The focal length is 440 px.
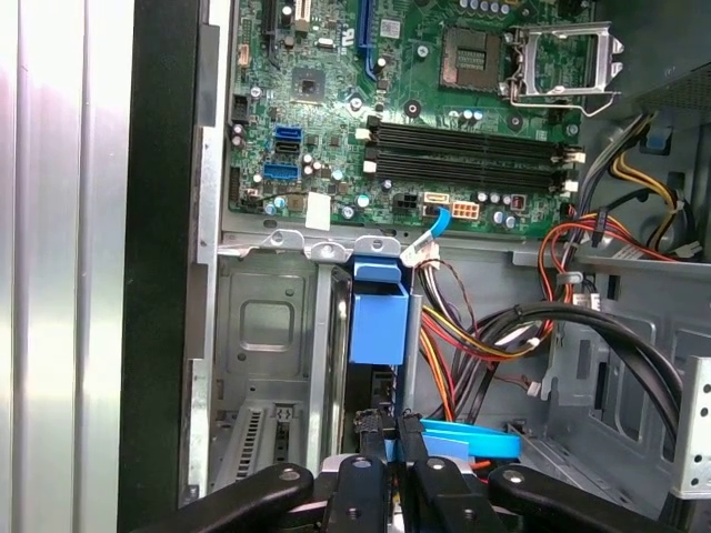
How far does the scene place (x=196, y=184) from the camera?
0.459 ft

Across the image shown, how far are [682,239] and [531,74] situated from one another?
17.6 centimetres

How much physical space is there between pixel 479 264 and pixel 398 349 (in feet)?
0.589

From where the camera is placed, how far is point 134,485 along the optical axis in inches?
5.55

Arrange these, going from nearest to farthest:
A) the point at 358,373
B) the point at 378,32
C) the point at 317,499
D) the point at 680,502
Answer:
the point at 317,499 < the point at 358,373 < the point at 680,502 < the point at 378,32

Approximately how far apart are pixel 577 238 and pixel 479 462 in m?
0.203

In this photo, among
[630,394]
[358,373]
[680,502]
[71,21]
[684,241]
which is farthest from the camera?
[684,241]

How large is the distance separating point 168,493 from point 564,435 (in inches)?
11.00

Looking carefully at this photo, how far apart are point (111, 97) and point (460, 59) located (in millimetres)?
243

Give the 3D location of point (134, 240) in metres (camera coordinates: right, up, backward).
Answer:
(-0.068, 0.010, -0.135)

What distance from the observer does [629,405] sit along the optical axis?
26.7cm

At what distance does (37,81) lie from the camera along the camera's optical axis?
128 mm

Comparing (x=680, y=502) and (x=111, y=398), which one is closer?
(x=111, y=398)

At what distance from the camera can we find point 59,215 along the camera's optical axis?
0.431 ft

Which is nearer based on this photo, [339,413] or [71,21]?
[71,21]

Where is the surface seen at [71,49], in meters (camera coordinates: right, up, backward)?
(-0.084, 0.066, -0.129)

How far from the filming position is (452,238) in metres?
0.319

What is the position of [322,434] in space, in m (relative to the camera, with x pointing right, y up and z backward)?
(-0.013, -0.064, -0.173)

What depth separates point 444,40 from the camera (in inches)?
11.78

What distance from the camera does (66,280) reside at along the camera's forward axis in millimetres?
133

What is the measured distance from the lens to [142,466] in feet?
0.462

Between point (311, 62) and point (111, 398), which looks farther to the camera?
point (311, 62)

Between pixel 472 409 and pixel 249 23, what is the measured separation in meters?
0.309
